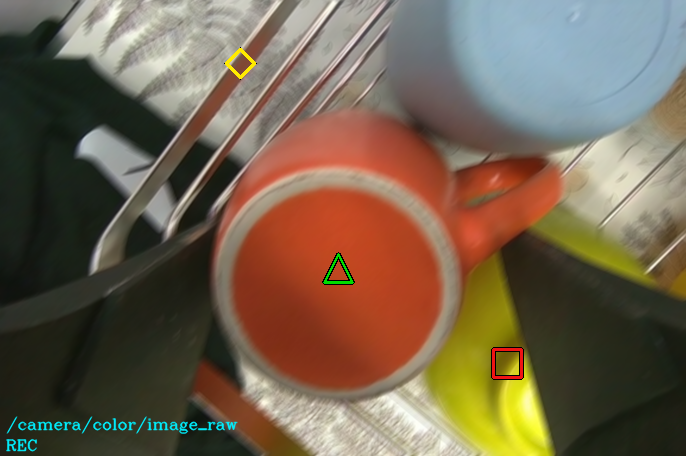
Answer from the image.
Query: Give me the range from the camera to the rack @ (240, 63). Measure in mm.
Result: 124
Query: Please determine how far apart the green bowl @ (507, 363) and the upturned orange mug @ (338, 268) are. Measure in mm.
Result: 85
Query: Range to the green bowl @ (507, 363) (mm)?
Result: 157
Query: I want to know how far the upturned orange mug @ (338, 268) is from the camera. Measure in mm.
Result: 107
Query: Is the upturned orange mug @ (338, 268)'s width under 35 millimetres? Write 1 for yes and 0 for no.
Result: 0
